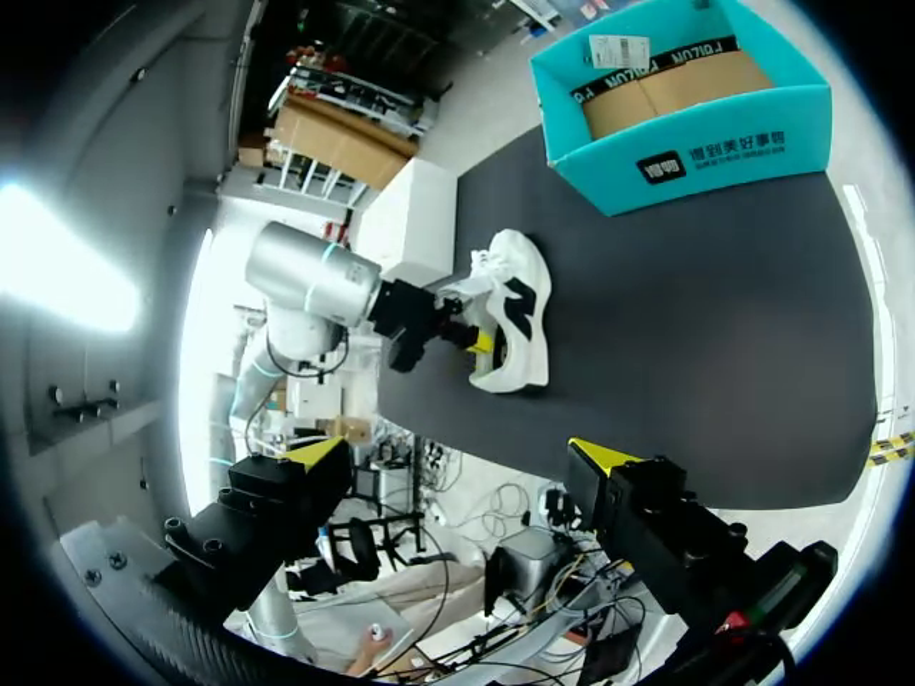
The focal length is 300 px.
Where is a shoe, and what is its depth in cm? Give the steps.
Location: (509, 286)
Edges: (488, 250), (525, 385)
Span in the image = sqrt((525 - 488)^2 + (385 - 250)^2) = 140 px
Actual span: about 23.5 cm
Depth = focal length * actual span / span in the image = 300 * 23.5 / 140 = 50.4 cm
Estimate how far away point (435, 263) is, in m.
0.697
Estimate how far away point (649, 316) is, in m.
0.345
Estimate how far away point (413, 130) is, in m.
2.994
